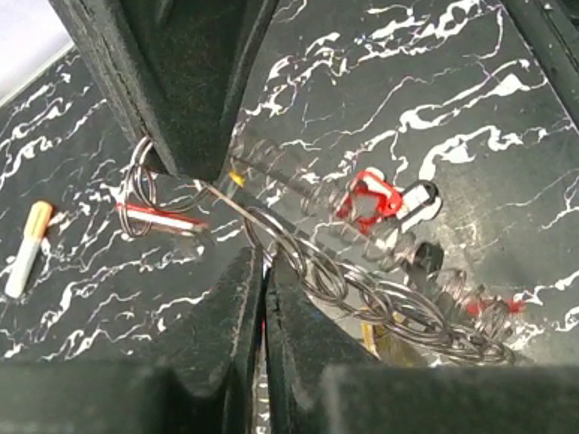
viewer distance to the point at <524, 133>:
16.8 in
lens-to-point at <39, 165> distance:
28.6 in
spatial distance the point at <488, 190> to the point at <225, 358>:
15.1 in
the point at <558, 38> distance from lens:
16.8 in
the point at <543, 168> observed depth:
16.3 in
